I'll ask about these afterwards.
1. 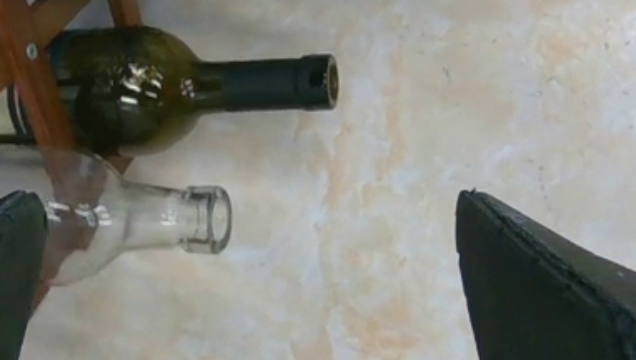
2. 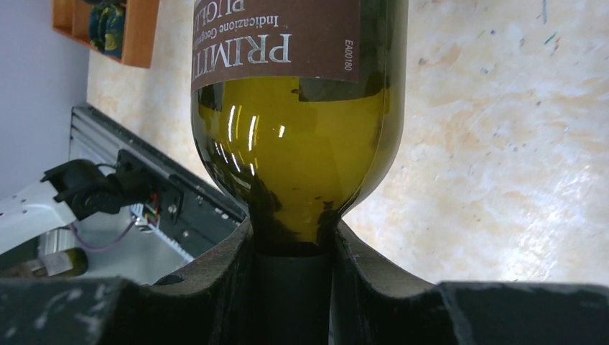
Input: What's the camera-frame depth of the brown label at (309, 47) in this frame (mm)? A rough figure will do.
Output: 89 millimeters
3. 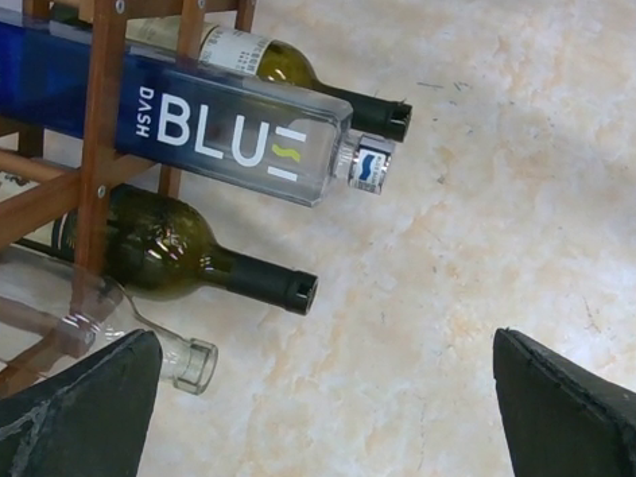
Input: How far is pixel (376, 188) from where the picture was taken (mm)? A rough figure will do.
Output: 361 millimeters
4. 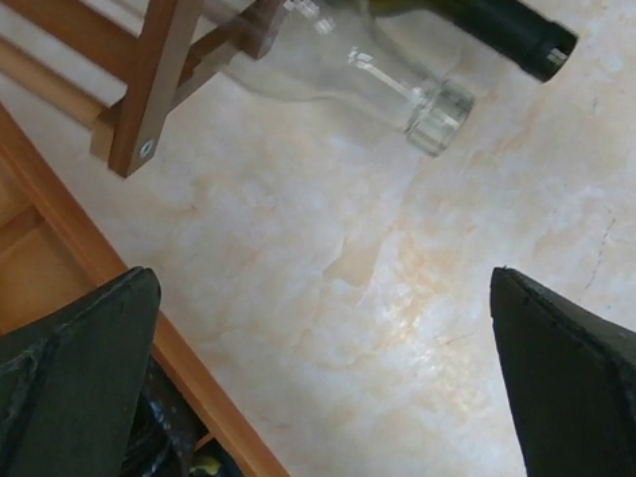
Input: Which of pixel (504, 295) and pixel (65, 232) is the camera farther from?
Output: Pixel (65, 232)
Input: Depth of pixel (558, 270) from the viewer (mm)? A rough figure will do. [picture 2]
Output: 281 millimeters
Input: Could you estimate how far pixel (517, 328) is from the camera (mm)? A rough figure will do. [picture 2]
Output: 32 millimeters
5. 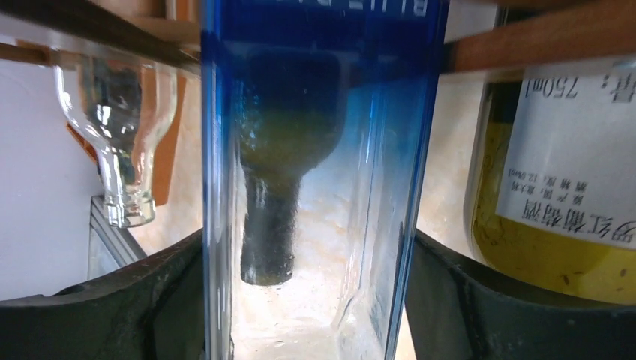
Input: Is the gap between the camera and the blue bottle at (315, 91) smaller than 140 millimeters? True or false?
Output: True
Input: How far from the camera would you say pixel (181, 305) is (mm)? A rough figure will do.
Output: 95 millimeters
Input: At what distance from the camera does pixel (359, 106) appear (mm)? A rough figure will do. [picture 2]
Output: 95 millimeters
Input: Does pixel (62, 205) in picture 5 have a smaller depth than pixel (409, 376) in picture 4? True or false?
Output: False
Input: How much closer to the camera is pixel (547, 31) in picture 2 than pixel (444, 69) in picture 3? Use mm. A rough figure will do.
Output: 312 millimeters
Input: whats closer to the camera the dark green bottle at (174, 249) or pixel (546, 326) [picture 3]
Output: The dark green bottle at (174, 249)
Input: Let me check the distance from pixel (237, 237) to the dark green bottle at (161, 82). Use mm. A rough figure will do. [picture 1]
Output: 123 millimeters
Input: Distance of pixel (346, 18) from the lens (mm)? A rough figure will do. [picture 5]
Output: 73 millimeters
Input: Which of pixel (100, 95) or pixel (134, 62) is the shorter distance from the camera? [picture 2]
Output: Pixel (134, 62)
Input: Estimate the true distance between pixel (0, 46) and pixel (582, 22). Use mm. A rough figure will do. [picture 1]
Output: 320 millimeters
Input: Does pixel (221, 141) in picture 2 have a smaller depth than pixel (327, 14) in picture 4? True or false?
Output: True
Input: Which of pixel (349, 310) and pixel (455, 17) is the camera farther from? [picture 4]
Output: Pixel (349, 310)
